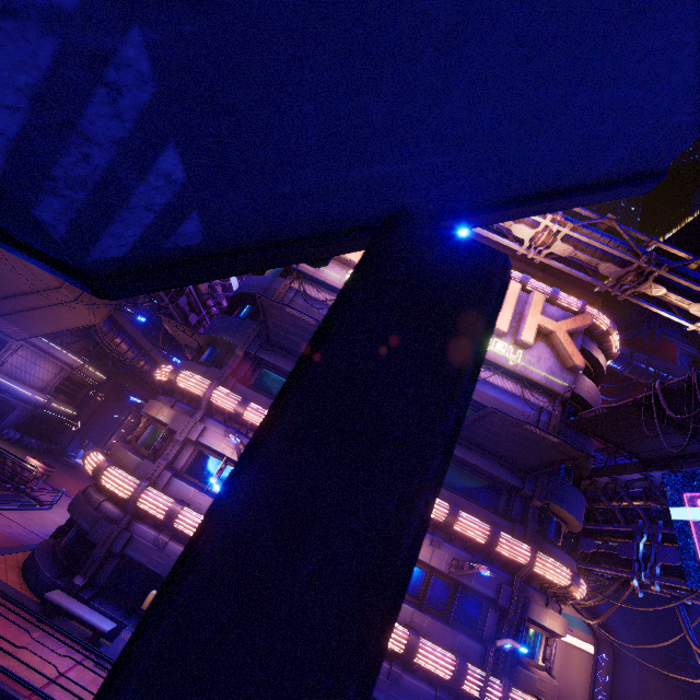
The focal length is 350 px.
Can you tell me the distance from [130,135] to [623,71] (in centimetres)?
278

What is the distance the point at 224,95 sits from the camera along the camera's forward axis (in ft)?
4.98

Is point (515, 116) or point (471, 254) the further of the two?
point (515, 116)

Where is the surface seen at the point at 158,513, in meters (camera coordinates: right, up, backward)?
(-7.30, -6.22, -13.30)

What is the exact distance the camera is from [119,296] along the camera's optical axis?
229cm

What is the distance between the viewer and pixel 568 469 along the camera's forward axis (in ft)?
59.0

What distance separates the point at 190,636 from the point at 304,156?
2.05m

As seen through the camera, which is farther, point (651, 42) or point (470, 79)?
point (651, 42)

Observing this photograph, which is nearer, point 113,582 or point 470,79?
point 470,79

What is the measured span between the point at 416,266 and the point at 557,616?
19774 mm

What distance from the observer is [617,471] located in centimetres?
1847

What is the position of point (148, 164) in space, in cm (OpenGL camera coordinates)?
(-96, 88, -167)

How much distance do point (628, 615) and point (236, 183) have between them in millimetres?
49877

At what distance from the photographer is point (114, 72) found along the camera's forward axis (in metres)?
1.32

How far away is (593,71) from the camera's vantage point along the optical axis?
2.04 metres

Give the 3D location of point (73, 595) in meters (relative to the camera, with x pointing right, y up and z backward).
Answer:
(-9.78, -8.69, -12.39)

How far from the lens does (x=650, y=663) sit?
32438 millimetres

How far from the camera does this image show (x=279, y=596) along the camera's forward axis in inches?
16.3

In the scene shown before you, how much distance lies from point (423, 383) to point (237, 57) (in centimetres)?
161

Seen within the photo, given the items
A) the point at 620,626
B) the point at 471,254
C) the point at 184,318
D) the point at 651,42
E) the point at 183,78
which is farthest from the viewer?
the point at 620,626

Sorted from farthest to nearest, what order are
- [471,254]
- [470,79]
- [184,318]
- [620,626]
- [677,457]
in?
[620,626]
[184,318]
[677,457]
[470,79]
[471,254]

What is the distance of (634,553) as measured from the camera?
16875 millimetres

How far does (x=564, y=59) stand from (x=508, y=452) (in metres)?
16.2
